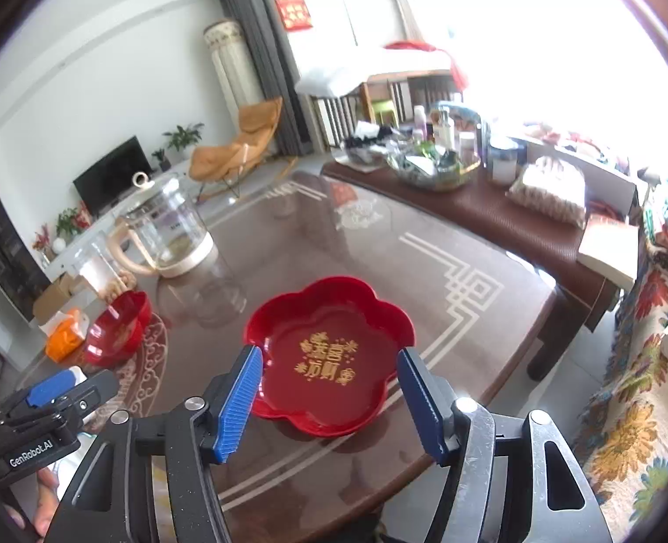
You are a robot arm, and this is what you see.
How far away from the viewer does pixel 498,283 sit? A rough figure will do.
31 cm
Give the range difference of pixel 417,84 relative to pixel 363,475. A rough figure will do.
229 cm
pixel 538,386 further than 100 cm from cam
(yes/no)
no
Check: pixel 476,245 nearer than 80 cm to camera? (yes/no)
yes
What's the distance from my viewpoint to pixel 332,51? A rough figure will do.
193 cm
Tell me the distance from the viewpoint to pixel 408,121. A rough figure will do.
264 cm
